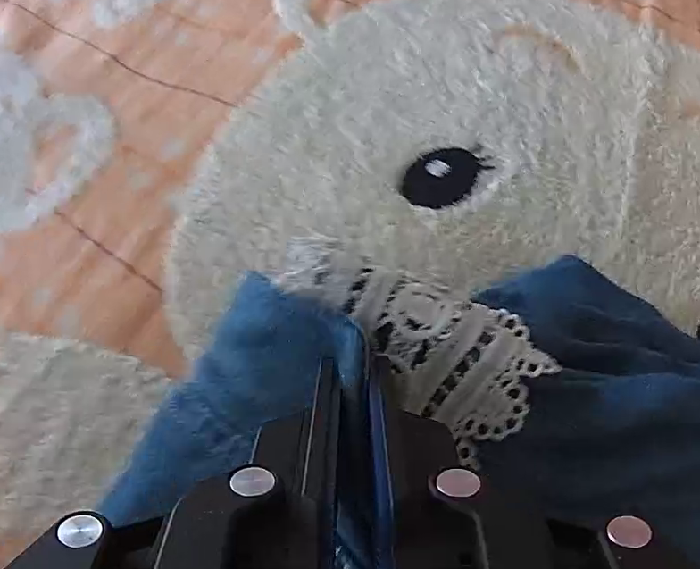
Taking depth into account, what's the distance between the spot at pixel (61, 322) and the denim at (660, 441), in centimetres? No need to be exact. approximately 20 cm
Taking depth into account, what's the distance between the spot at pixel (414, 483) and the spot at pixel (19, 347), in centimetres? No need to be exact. approximately 17 cm
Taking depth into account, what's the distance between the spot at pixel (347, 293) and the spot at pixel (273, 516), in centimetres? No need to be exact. approximately 7 cm
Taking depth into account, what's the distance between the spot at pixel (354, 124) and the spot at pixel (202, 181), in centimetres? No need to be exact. approximately 6 cm
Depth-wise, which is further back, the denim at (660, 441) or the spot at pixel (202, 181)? the spot at pixel (202, 181)
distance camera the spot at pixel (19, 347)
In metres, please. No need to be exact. approximately 0.18 m
